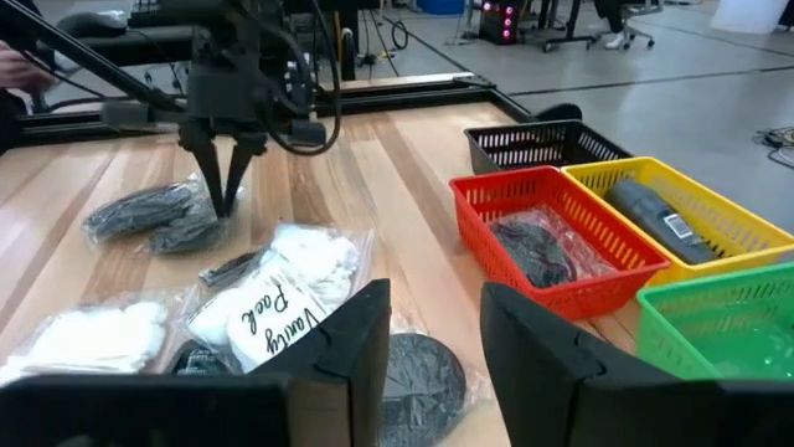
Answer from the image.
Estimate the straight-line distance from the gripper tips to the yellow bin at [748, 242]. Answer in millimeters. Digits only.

355

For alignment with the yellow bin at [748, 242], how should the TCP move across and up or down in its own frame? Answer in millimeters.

right: 278, down: 74

